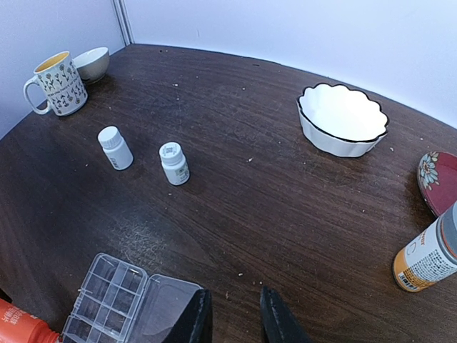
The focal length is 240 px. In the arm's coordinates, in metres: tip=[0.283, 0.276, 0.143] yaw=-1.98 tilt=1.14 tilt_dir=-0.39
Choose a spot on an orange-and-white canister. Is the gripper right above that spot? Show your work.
Orange-and-white canister: at (427, 260)
Where the gripper would land: (244, 325)
Offset right in the image ≈ 0.164 m
Offset up in the image ≈ 0.021 m
Image right, in the arm's axes = (cos(yaw), sin(yaw)) = (cos(-1.98), sin(-1.98)) = (-0.398, -0.917)
Image up, in the arm's axes = (-sin(yaw), cos(yaw)) = (0.917, -0.398)
Move = offset right · image right + offset up · image up = 0.164 · (-0.398, -0.917) + 0.021 · (0.917, -0.398) = (-0.046, -0.159) m
New position = tip + move = (0.283, 0.276) + (-0.046, -0.159) = (0.237, 0.117) m
Distance to move = √((-0.046)² + (-0.159)²) = 0.166 m
Lined up (within 0.02 m)? 0.166 ≥ 0.02, so no
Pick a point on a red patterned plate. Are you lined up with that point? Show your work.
Red patterned plate: at (437, 171)
Where the gripper would land: (244, 325)
Offset right in the image ≈ 0.304 m
Offset up in the image ≈ 0.159 m
Image right, in the arm's axes = (cos(yaw), sin(yaw)) = (cos(-1.98), sin(-1.98)) = (-0.398, -0.917)
Image up, in the arm's axes = (-sin(yaw), cos(yaw)) = (0.917, -0.398)
Move = offset right · image right + offset up · image up = 0.304 · (-0.398, -0.917) + 0.159 · (0.917, -0.398) = (0.025, -0.342) m
New position = tip + move = (0.283, 0.276) + (0.025, -0.342) = (0.308, -0.066) m
Distance to move = √(0.025² + (-0.342)²) = 0.343 m
Lined up (within 0.02 m)? 0.343 ≥ 0.02, so no
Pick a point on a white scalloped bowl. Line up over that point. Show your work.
White scalloped bowl: at (343, 123)
Where the gripper would land: (244, 325)
Offset right in the image ≈ 0.168 m
Offset up in the image ≈ 0.265 m
Image right, in the arm's axes = (cos(yaw), sin(yaw)) = (cos(-1.98), sin(-1.98)) = (-0.398, -0.917)
Image up, in the arm's axes = (-sin(yaw), cos(yaw)) = (0.917, -0.398)
Move = offset right · image right + offset up · image up = 0.168 · (-0.398, -0.917) + 0.265 · (0.917, -0.398) = (0.176, -0.260) m
New position = tip + move = (0.283, 0.276) + (0.176, -0.260) = (0.459, 0.016) m
Distance to move = √(0.176² + (-0.260)²) = 0.314 m
Lined up before moving (within 0.02 m)? 0.314 ≥ 0.02, so no
